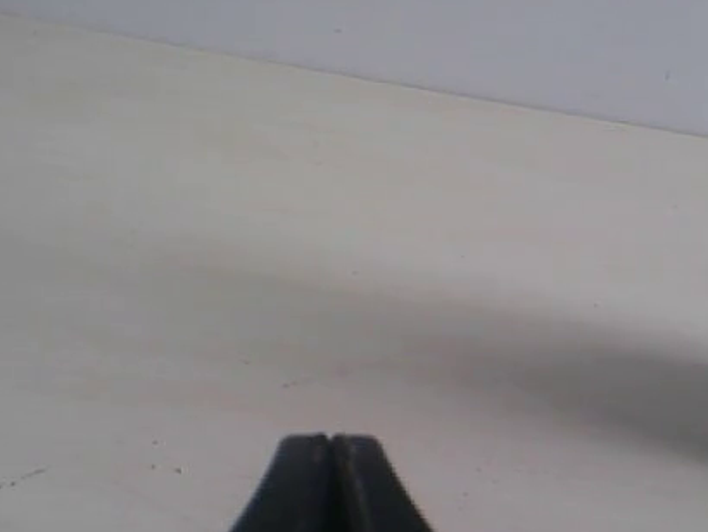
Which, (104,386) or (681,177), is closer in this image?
(104,386)

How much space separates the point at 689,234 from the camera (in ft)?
1.808

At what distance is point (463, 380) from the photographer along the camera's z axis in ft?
1.313

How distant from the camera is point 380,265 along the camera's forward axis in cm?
46.7

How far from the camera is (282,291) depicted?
0.434 metres

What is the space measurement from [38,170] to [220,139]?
0.119 meters

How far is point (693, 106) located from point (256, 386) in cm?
45.9

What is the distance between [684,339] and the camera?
0.456 meters

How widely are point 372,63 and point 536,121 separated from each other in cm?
13.4

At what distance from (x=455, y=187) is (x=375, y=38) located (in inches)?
6.57

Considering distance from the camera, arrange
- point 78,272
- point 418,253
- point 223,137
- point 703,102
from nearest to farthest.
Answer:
point 78,272
point 418,253
point 223,137
point 703,102

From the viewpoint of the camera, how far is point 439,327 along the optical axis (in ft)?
1.415

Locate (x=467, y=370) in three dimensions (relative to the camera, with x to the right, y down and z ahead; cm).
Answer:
(5.4, 5.0, 40.7)

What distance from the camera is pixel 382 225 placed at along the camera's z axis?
0.502m

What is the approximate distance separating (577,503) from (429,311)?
12.8cm

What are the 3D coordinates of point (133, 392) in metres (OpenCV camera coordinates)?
(-0.094, 0.054, 0.360)

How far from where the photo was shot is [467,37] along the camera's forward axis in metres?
0.650

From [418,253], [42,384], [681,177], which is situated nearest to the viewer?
[42,384]

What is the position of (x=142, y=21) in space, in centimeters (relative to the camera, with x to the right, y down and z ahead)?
(-16.4, -18.9, 65.8)

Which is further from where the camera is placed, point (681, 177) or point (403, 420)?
point (681, 177)

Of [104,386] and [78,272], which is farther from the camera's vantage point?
[78,272]

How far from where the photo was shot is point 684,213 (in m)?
0.574

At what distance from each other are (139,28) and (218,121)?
0.474ft
